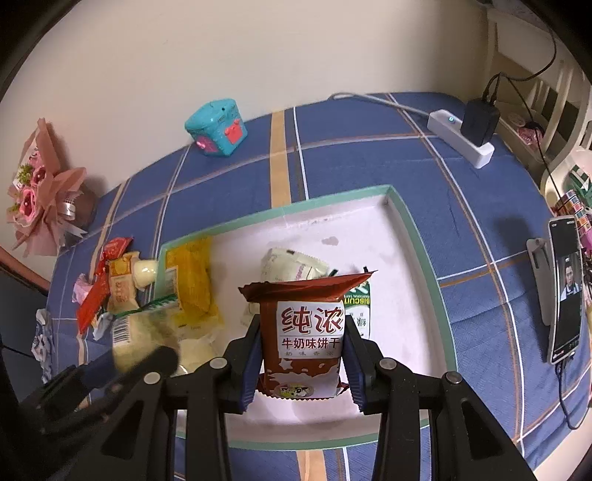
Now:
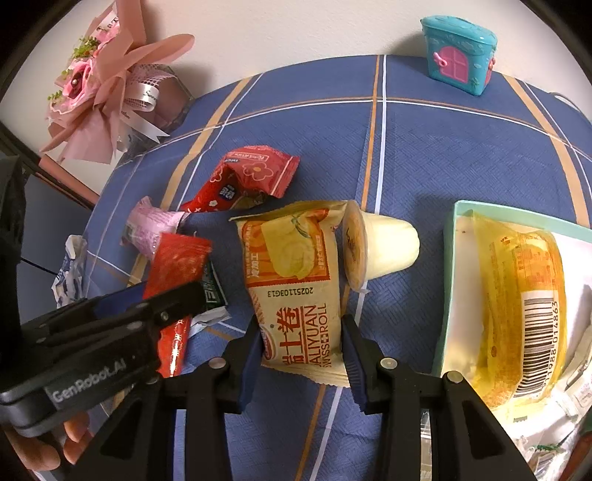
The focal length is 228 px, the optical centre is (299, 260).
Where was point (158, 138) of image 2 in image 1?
[81, 234]
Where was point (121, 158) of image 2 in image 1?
[60, 250]
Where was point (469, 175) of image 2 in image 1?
[191, 224]
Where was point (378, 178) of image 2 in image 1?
[156, 243]
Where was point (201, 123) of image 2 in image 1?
[102, 222]
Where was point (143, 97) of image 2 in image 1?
[67, 212]
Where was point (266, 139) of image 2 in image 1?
[125, 233]
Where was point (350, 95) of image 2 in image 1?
[159, 193]
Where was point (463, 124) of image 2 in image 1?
[201, 190]
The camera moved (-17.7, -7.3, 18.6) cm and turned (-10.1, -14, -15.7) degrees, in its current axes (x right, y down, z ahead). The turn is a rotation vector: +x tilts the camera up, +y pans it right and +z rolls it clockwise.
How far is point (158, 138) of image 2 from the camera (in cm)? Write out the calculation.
Same point in image 1: (81, 234)
Lens distortion: too large to triangulate
Estimated depth ~ 29.6 cm
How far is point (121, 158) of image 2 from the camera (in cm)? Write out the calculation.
Same point in image 1: (60, 250)
Lens distortion: too large to triangulate
Estimated depth ~ 43.4 cm
